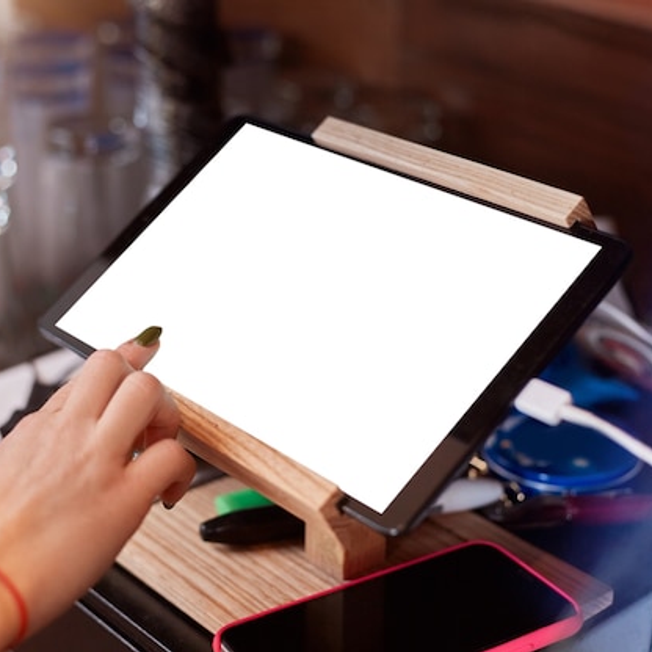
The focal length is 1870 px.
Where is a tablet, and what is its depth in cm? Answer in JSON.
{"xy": [342, 307], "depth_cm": 88.3}
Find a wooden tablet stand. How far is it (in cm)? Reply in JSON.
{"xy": [295, 478], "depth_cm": 84.0}
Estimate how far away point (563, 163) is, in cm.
140.4
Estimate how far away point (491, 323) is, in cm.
84.4
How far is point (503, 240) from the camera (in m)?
0.864
